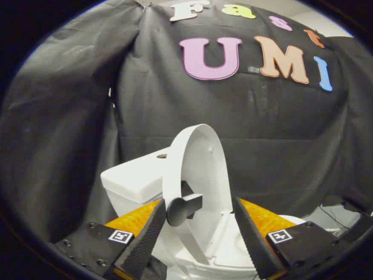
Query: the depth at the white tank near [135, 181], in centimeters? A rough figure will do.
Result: 20
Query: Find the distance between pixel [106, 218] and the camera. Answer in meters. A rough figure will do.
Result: 0.35
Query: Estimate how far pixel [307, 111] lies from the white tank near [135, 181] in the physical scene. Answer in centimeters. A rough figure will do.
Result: 88
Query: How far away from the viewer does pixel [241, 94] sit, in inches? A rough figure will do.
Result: 23
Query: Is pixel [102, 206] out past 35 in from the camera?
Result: no
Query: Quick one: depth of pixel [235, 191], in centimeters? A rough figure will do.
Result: 67
